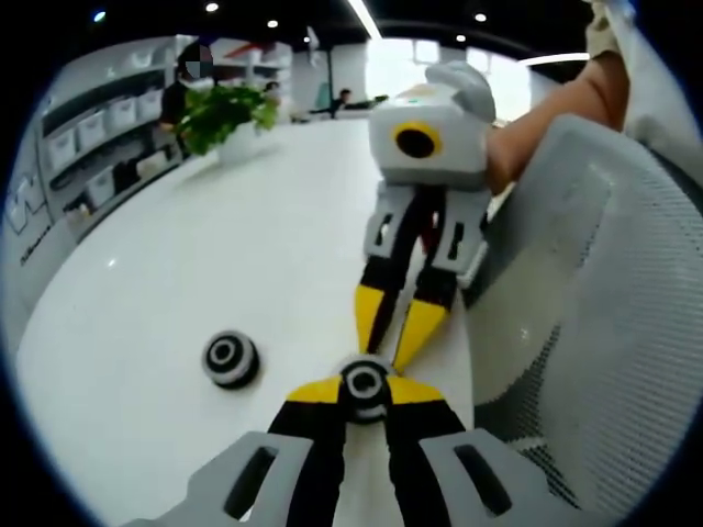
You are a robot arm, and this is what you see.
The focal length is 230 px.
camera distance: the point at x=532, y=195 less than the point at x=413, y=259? yes
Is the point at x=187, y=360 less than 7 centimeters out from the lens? no
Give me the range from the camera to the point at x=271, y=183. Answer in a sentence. It's about 42.4 centimeters away.
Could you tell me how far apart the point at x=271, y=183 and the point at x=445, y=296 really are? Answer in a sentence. They're about 41.6 centimeters apart.
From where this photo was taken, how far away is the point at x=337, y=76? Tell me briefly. Somewhere near 362.2 centimeters.
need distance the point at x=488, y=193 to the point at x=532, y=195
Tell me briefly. Best guess: 6.6 centimeters.
